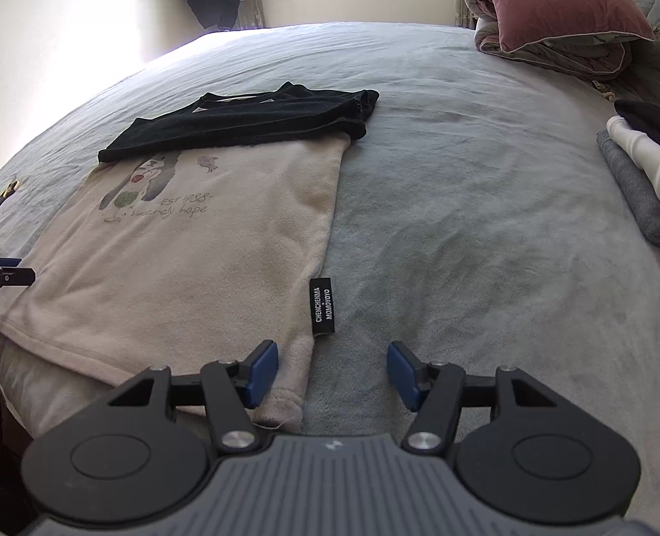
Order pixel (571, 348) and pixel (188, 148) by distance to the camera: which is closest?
pixel (571, 348)
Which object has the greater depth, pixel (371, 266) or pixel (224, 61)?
pixel (224, 61)
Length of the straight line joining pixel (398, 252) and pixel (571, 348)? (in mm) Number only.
128
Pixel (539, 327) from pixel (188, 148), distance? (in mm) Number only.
401
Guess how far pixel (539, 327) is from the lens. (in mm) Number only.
155
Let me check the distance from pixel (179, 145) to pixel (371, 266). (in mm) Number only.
304
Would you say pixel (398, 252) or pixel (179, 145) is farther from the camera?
pixel (179, 145)
